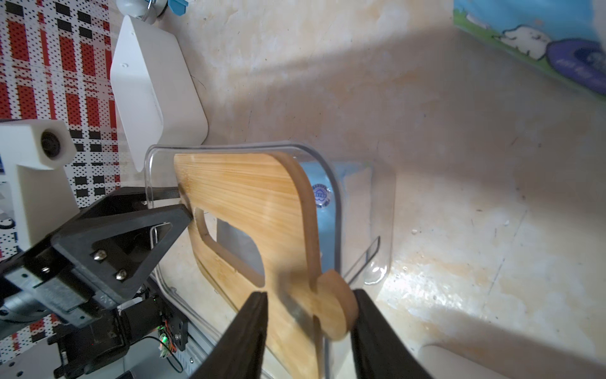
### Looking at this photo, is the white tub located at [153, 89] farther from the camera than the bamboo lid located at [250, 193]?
yes

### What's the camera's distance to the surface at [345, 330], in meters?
0.070m

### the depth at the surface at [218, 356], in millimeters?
62mm

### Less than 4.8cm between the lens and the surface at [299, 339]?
no

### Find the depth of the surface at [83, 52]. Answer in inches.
20.3in

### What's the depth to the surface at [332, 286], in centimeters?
7.4cm

